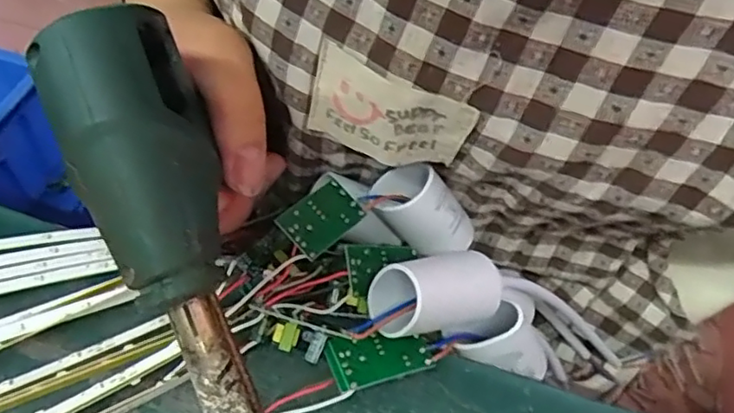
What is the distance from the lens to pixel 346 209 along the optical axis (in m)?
0.239

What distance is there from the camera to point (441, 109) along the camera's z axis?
0.683 feet

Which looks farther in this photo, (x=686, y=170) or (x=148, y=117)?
(x=686, y=170)

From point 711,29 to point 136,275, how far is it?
17.4cm

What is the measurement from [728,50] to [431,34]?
8.4 centimetres

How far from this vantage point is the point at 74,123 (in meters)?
0.160

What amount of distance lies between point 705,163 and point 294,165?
0.502 ft

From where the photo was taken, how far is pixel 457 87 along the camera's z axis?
20.2 centimetres

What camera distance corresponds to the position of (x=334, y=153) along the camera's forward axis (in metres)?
0.252

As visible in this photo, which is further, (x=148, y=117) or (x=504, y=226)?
(x=504, y=226)

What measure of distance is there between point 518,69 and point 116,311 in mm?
173

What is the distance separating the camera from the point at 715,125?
0.640 ft

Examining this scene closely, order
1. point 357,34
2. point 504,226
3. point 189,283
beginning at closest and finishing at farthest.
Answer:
1. point 189,283
2. point 357,34
3. point 504,226

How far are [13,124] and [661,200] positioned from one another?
2.473 ft

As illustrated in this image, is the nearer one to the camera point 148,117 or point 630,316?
point 148,117

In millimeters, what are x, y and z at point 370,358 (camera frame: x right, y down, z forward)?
(0, 55, 220)

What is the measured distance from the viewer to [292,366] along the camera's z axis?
0.755 feet

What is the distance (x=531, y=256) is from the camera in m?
0.311

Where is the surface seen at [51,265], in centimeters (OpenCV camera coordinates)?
(-13.1, 2.4, 24.4)

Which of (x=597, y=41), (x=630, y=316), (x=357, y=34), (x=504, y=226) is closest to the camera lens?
(x=597, y=41)

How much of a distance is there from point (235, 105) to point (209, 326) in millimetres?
85

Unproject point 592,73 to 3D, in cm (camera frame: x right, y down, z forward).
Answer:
(6.8, -4.0, 19.3)

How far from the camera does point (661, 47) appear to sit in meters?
0.186
